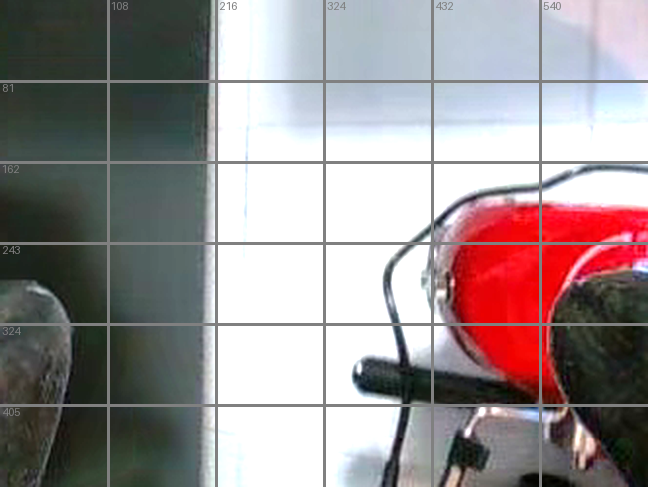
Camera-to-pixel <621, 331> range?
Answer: roughly 89 mm
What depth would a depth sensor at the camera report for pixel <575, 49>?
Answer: roughly 613 mm
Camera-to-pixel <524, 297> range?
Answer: roughly 419 mm
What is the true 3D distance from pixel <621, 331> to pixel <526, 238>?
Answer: roughly 341 mm
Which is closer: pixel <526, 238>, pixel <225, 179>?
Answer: pixel <526, 238>
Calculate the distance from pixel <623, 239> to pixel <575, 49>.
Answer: roughly 264 mm
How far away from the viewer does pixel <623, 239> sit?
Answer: roughly 396 mm
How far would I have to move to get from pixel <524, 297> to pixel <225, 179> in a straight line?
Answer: roughly 377 mm
